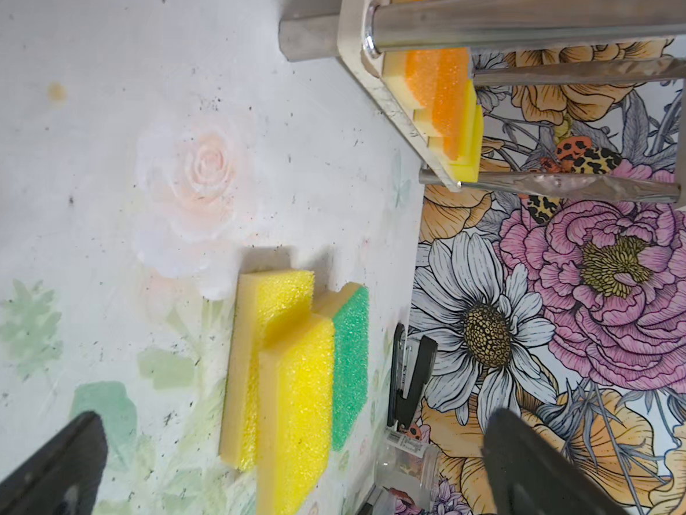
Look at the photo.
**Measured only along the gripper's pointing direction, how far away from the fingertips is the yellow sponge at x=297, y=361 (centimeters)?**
12cm

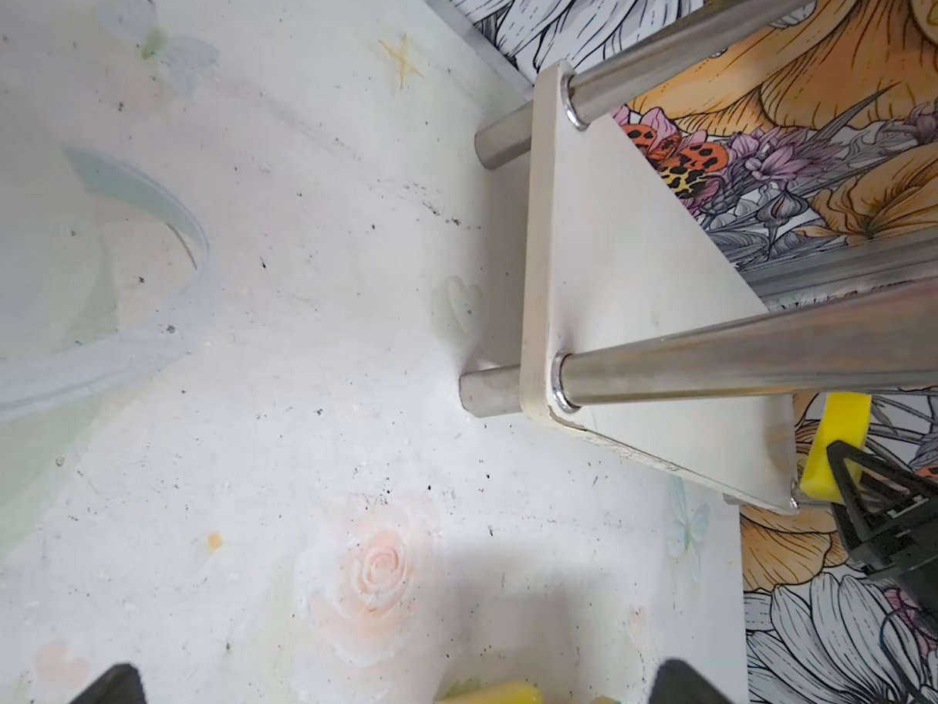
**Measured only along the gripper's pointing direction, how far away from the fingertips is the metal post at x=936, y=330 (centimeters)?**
9cm

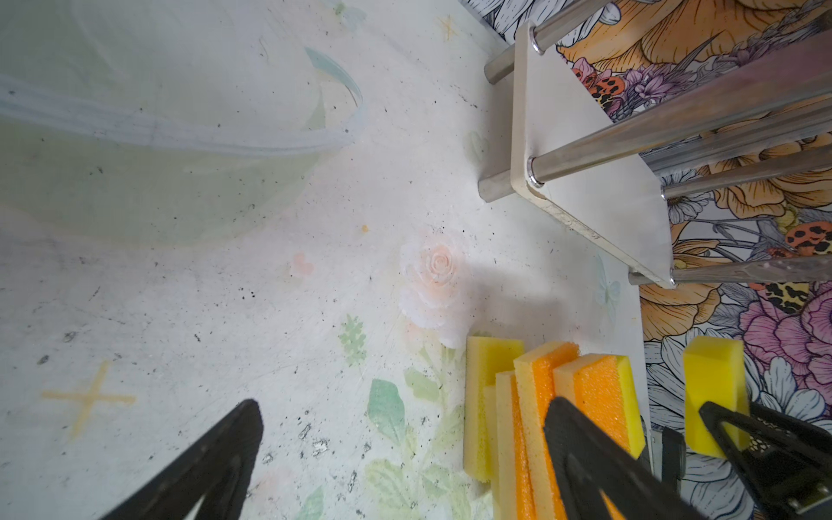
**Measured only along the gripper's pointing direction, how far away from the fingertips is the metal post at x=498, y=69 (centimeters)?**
37cm

